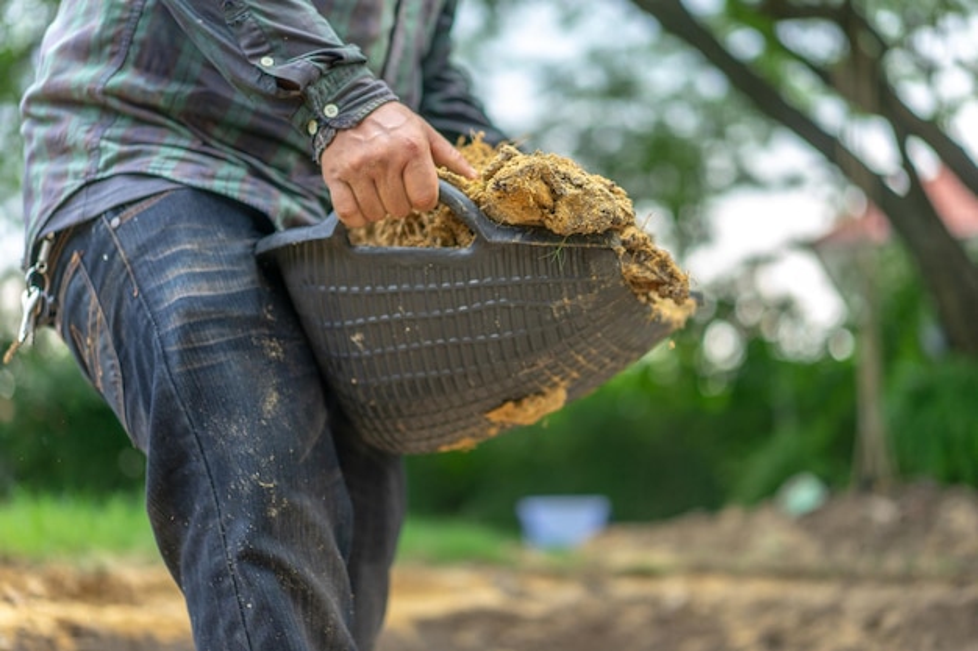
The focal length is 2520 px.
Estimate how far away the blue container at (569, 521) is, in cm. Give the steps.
Endpoints: (516, 514), (610, 513)
Real size ~ 36.5 cm
Size in the image = sqrt((610 - 516)**2 + (514 - 513)**2) = 94 px
Distance = focal length * real size / size in the image = 2520 * 36.5 / 94 = 978.5 cm
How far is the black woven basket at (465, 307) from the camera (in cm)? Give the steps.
Endpoints: (319, 367), (608, 239)
Real size ~ 25.7 cm
Size in the image = sqrt((608 - 319)**2 + (367 - 239)**2) = 316 px
Distance = focal length * real size / size in the image = 2520 * 25.7 / 316 = 204.9 cm
